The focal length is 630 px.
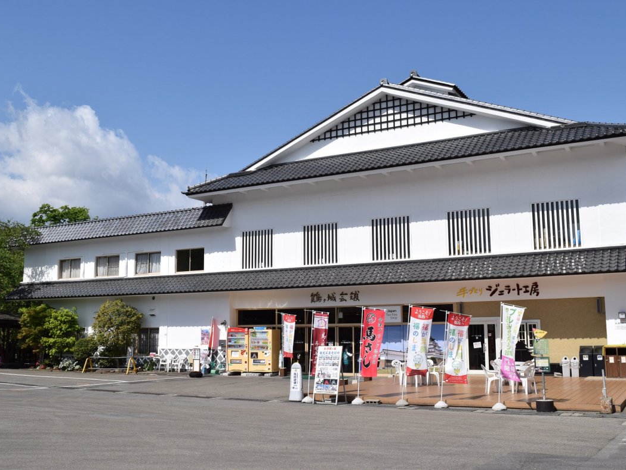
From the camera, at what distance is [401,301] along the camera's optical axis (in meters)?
21.9

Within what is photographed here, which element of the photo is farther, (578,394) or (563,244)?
(563,244)

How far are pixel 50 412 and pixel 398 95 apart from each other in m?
16.1

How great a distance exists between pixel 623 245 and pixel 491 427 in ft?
34.6

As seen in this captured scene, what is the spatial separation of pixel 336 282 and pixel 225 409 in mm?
8981

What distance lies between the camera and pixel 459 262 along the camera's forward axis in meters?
20.6

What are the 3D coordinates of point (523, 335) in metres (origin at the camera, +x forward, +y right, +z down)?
(19.93, 6.67, 3.17)

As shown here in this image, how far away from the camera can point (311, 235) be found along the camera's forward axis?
2408 cm

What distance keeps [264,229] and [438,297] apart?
762 centimetres

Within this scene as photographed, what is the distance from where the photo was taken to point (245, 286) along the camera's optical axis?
23693 millimetres

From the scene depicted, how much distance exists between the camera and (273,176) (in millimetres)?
24404

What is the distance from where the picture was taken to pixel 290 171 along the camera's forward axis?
24.4m

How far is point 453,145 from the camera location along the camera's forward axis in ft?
71.4

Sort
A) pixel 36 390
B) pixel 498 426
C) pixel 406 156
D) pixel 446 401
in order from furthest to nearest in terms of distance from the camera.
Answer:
pixel 406 156 → pixel 36 390 → pixel 446 401 → pixel 498 426

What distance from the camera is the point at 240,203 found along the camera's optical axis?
84.7 ft

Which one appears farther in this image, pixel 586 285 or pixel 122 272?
pixel 122 272

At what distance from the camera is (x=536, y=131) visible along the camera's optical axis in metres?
20.7

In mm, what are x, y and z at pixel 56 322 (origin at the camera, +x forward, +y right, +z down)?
(27419, -11082, 3798)

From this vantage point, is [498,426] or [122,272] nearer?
[498,426]

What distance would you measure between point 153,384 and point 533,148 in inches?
556

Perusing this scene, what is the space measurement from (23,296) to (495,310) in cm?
2130

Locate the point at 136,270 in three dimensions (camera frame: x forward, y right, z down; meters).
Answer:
(28.00, -7.82, 1.56)

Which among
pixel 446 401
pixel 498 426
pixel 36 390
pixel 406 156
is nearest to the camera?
pixel 498 426
